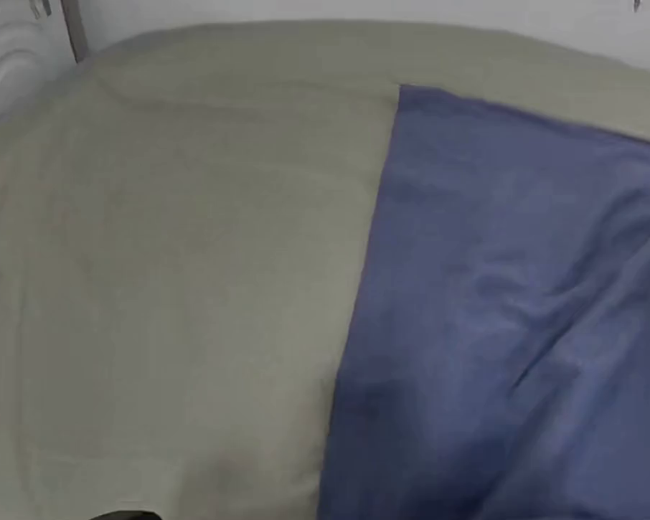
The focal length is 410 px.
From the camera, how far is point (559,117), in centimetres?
41.7 cm.

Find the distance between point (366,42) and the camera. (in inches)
26.9 in.

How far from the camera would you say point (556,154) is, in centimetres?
34.1 cm.

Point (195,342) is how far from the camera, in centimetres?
21.5 cm.

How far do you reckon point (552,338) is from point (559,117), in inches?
13.6 in.

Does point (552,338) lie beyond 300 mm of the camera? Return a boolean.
False

